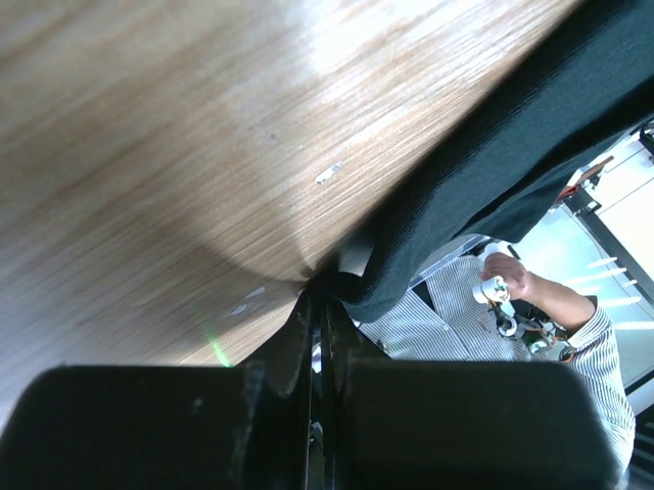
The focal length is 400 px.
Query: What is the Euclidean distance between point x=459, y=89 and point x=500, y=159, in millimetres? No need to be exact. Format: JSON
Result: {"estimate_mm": 49}
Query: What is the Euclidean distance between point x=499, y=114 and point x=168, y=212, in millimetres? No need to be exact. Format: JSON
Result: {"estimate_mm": 69}
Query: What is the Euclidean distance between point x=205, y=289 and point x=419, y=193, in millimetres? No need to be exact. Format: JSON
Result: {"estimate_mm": 57}
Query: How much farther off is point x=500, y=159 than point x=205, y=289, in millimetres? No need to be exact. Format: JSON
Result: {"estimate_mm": 27}
